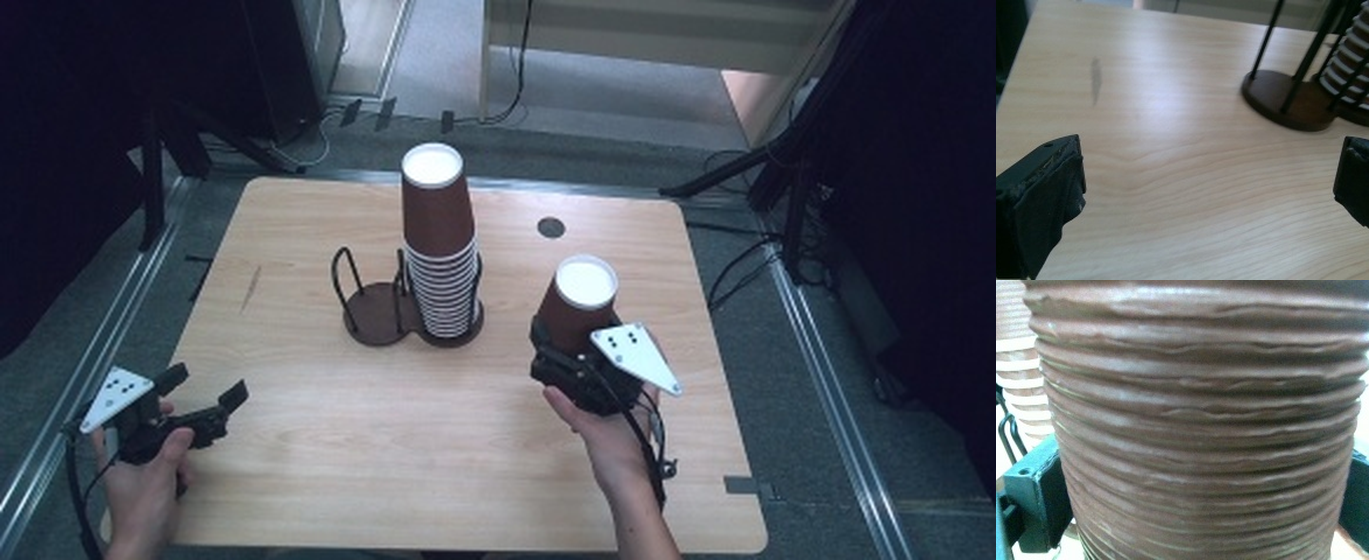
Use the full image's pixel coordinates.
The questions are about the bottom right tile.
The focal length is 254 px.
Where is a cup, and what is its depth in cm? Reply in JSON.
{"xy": [1203, 425], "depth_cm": 4.2}
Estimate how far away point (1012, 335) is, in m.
0.163
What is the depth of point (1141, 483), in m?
0.047
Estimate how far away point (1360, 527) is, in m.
0.073
